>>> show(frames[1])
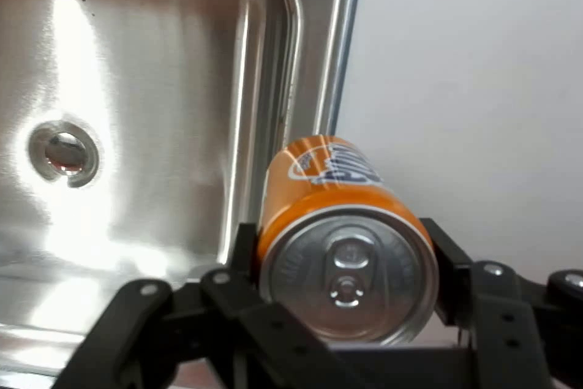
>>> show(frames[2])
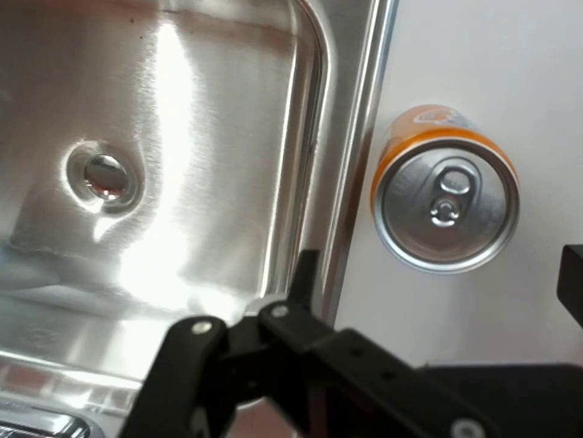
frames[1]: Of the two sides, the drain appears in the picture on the left.
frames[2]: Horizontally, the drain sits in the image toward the left.
